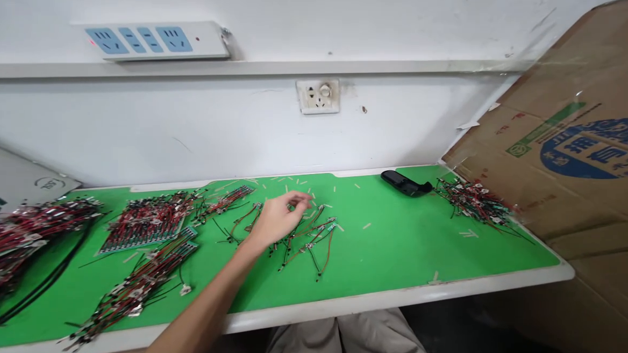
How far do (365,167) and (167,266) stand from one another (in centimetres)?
53.1

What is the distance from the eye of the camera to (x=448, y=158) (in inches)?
19.30

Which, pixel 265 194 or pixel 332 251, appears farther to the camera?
pixel 265 194

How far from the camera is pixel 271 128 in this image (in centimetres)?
41.8

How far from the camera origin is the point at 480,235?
1.036ft

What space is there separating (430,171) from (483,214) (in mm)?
197

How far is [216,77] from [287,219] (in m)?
0.353

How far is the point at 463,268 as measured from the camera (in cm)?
27.1

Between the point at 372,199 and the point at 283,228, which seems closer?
the point at 283,228

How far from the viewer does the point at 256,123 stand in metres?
0.406

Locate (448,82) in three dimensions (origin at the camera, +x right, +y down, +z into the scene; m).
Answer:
(0.291, -0.270, 0.329)

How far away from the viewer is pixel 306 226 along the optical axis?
0.370 m

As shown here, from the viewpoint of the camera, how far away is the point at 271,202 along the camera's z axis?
0.300 meters

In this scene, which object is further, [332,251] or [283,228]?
[332,251]

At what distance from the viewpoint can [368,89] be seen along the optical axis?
347 millimetres

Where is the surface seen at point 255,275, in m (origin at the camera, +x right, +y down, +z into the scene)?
(-0.097, 0.222, 0.307)

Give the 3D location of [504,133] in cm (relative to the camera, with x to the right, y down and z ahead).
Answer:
(44.2, -13.4, 34.1)

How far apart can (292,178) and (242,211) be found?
167 mm

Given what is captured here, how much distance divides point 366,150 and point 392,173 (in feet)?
0.386

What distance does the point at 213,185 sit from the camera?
1.684 ft

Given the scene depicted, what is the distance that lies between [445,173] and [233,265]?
573mm
